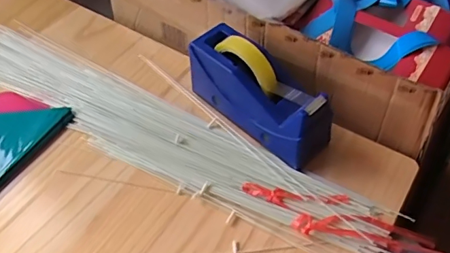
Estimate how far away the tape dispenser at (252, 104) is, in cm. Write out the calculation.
Opposite edges: (190, 42), (325, 147)
Real span ≈ 22.2 cm
Apparent span = √((325 − 190)² + (147 − 42)²) = 171 px
Focal length ≈ 470 px
Depth = focal length × real span ÷ apparent span = 470 × 22.2 ÷ 171 = 61.0 cm
